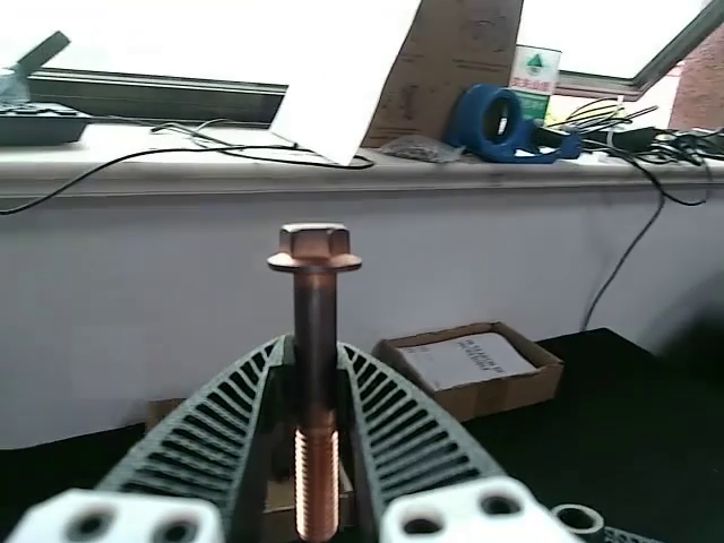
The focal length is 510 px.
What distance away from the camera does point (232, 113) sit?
2.094 ft

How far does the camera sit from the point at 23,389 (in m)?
0.44

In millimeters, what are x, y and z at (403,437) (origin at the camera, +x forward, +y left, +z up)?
(94, -9, -31)

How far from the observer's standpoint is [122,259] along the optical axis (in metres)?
0.44

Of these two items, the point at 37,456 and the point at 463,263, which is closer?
the point at 37,456

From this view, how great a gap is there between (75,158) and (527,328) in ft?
2.02

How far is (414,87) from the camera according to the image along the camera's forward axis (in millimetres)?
570

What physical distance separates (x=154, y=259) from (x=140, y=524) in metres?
0.41

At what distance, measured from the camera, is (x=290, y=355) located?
126mm

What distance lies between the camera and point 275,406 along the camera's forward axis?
11.7cm

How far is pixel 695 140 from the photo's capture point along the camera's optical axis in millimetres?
815

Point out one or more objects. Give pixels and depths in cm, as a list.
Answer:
- bolt [315, 362]: 12.4 cm

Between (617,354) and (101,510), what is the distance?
2.883ft

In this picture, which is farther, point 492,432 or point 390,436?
point 492,432

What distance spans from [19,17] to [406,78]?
15.67 inches

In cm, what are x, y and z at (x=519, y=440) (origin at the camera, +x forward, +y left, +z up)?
(58.5, -19.1, -20.0)

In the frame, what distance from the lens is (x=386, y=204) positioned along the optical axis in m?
0.55
